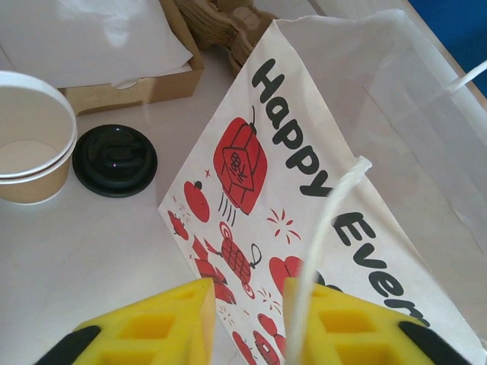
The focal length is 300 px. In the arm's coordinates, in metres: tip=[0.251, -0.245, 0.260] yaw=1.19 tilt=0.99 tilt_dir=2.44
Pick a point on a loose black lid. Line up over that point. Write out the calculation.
Loose black lid: at (114, 160)
Going straight down, the gripper lands at: (141, 321)
Error right in the picture ≈ -0.054 m
Error up in the picture ≈ 0.156 m
Picture right, in the arm's axes = (cos(yaw), sin(yaw)) = (cos(1.19), sin(1.19)) = (0.372, 0.928)
Picture up, in the arm's axes = (-sin(yaw), cos(yaw)) = (-0.928, 0.372)
Move = error right × picture right + error up × picture up = -0.054 × (0.372, 0.928) + 0.156 × (-0.928, 0.372) = (-0.165, 0.008) m
Goal = tip + move = (0.251, -0.245) + (-0.165, 0.008) = (0.086, -0.237) m
Length of the move = √((-0.165)² + 0.008²) = 0.165 m
Lined up already (within 0.02 m)? 0.165 ≥ 0.02, so no
